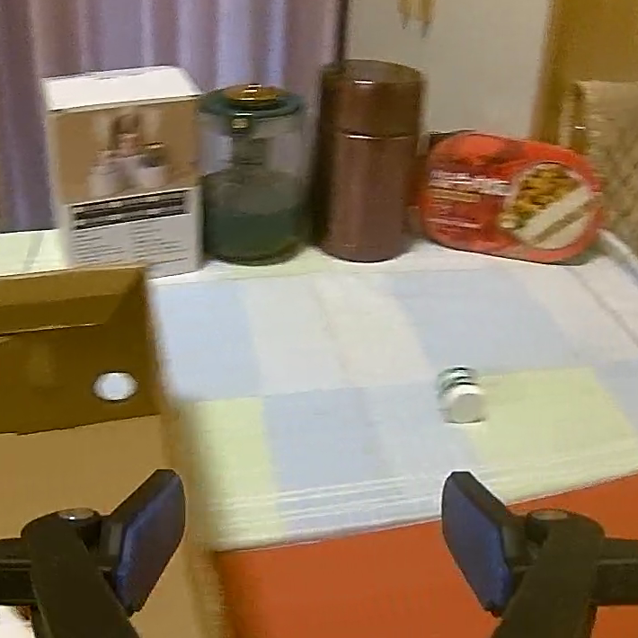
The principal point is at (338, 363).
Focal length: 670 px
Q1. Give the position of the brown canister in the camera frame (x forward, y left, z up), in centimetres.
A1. [62.5, -5.1, 20.9]

